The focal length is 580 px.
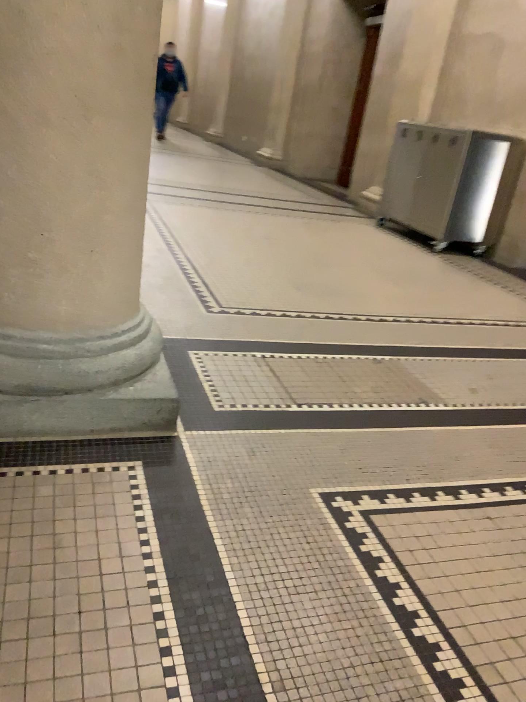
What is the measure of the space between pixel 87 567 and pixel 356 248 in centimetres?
392

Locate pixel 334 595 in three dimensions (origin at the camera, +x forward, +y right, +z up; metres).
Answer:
(1.24, 0.15, -0.51)

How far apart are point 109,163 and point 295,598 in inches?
44.6

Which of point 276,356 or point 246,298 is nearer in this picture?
point 276,356

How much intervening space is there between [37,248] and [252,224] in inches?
136

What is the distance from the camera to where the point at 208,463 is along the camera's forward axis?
1.60m

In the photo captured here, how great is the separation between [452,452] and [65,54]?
1568 millimetres

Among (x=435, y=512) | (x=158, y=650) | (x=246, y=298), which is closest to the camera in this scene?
(x=158, y=650)

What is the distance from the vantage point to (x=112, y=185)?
154cm

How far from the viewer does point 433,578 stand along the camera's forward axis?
1.34 metres

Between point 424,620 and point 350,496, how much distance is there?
403 mm

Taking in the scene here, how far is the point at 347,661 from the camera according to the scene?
3.60ft

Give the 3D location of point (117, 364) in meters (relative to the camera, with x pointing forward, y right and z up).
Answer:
(1.68, -0.42, -0.04)

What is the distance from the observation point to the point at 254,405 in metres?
1.96

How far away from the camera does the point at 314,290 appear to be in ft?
11.1

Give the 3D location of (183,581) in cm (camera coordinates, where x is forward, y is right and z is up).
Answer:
(120, -16, -47)

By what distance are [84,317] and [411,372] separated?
1389mm

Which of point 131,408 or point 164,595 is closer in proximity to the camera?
point 164,595

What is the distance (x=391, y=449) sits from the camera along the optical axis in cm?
184

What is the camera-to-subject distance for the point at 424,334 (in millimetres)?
2946

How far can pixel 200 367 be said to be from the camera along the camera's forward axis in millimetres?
2169

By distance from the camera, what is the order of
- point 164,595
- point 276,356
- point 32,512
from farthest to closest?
point 276,356, point 32,512, point 164,595

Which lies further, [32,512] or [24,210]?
[24,210]
